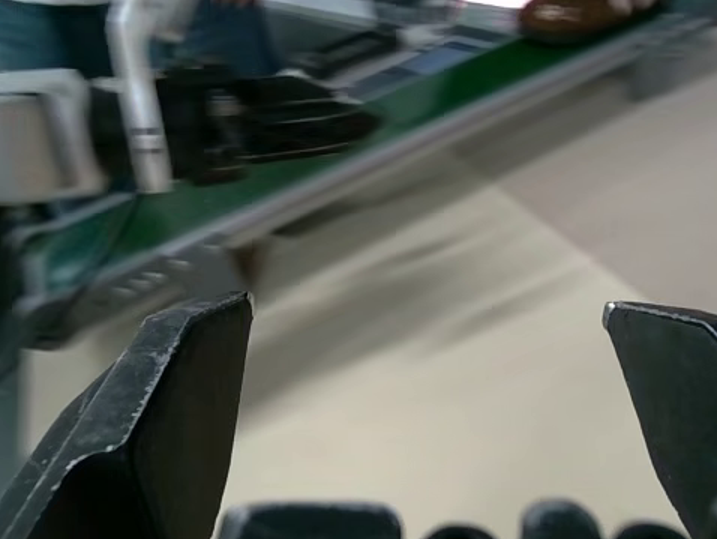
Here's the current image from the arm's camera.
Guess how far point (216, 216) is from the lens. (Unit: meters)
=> 0.391
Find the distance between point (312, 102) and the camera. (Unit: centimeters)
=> 33.4
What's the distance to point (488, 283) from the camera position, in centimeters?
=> 40.9
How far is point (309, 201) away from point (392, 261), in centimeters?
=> 8.5
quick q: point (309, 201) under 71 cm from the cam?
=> Yes
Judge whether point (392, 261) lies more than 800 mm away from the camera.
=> No
